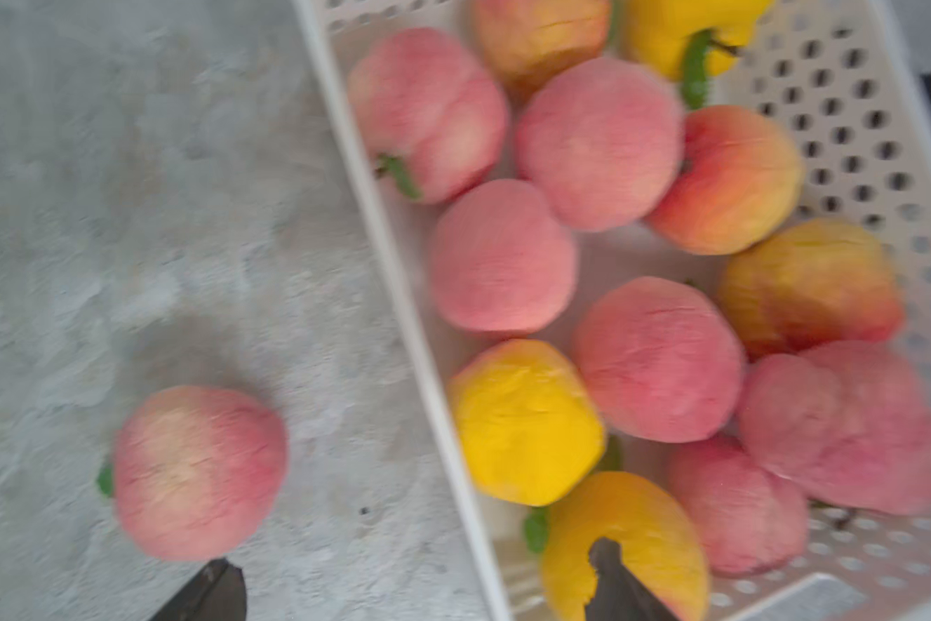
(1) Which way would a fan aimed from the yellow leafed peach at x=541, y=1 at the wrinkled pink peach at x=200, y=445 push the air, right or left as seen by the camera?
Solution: left
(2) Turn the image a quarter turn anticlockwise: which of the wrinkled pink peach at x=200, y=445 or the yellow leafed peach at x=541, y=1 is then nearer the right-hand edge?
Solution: the wrinkled pink peach
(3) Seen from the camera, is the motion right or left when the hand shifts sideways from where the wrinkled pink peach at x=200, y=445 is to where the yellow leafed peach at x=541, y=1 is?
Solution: right
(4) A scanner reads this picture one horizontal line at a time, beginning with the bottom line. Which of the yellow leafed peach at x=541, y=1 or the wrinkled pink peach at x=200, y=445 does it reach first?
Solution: the wrinkled pink peach
